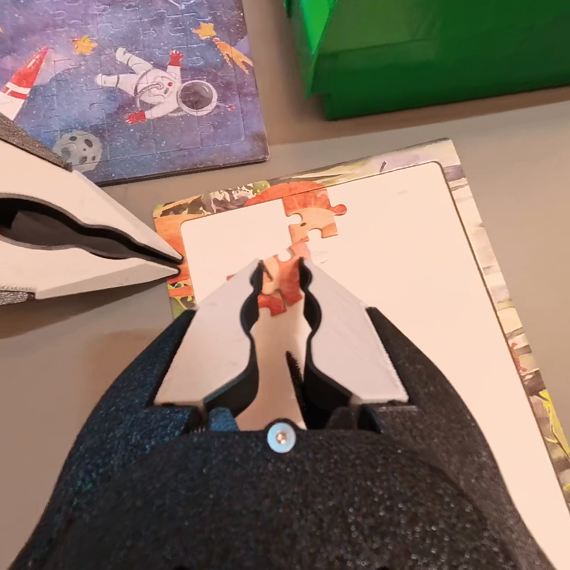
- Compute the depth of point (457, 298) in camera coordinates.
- Approximately 15.8 cm.
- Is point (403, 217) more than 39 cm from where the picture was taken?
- No.
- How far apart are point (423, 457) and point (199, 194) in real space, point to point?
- Approximately 17.6 cm.
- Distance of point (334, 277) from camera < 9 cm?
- No.
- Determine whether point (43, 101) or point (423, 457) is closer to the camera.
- Point (423, 457).
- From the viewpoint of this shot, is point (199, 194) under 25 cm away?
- Yes.
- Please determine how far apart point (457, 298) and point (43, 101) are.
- Approximately 31.3 cm.
